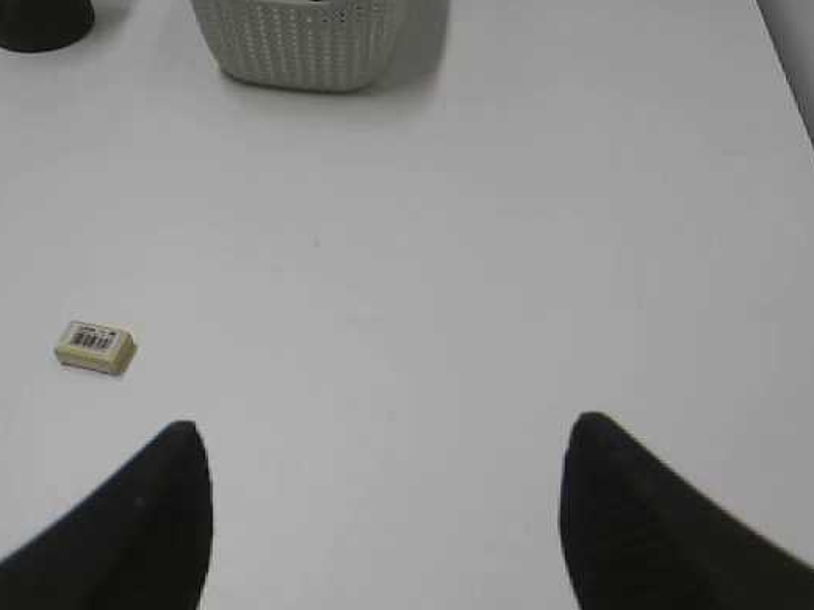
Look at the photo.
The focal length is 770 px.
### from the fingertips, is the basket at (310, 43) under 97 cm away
Yep.

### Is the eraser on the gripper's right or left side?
left

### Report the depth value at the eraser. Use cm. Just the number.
39.0

